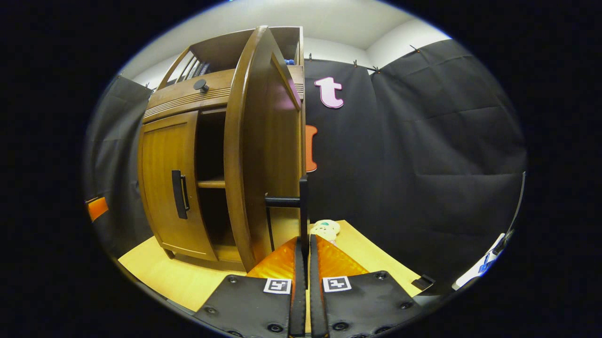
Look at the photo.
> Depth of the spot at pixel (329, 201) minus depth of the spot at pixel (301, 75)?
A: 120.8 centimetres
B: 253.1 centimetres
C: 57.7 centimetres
C
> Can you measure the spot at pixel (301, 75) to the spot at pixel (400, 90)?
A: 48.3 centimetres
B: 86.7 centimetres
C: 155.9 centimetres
B
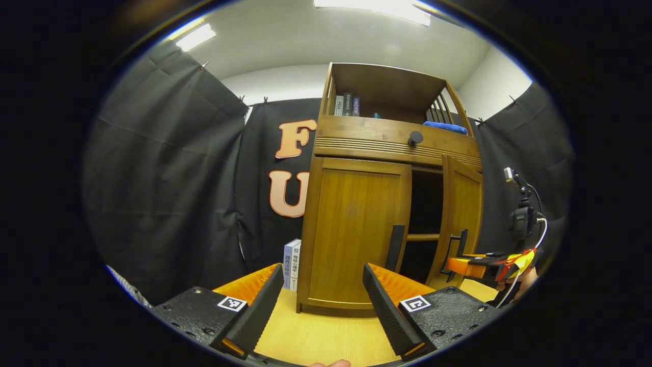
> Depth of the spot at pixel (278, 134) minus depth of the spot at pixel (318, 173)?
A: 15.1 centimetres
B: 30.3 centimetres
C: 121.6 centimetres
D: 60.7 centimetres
D
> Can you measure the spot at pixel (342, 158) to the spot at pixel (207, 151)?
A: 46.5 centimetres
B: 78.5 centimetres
B
